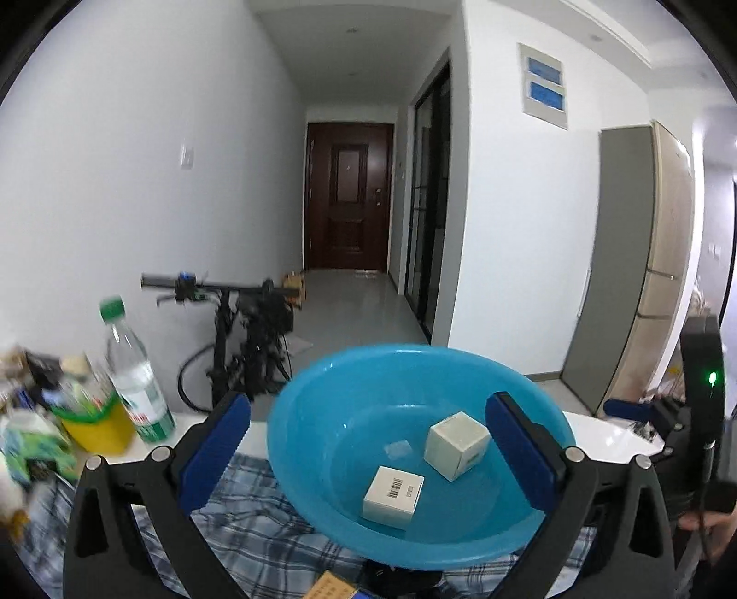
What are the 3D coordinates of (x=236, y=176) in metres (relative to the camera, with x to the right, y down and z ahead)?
(-0.801, -0.818, 1.445)

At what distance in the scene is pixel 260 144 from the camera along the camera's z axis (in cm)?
175.7

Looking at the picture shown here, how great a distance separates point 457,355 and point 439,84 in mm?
2297

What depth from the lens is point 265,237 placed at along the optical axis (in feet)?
7.152

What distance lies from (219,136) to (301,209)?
2554 mm

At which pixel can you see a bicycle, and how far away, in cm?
[244, 346], 114.8 cm

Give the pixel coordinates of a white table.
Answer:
[608, 438]

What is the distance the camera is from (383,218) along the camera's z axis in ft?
12.798

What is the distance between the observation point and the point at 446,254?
1582mm

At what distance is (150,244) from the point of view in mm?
763

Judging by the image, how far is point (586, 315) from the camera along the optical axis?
4.730 ft

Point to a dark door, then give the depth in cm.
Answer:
(348,203), 379.7 cm

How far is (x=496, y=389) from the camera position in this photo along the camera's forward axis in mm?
373

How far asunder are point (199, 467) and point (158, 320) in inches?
42.20

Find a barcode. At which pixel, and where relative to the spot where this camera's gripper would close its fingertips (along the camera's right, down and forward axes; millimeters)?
[393,494], offset (25, 148, 109)

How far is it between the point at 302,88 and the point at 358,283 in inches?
104.39

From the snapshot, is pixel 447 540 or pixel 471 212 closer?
pixel 447 540

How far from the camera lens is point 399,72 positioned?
208.7 centimetres

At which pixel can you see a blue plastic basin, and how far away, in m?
(323, 415), 0.343 m

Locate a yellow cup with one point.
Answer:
(99, 422)

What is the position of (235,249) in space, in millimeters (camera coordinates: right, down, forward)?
(-827, -385, 1597)

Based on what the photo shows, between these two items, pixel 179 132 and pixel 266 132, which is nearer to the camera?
pixel 179 132

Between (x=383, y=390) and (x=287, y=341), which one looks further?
(x=287, y=341)
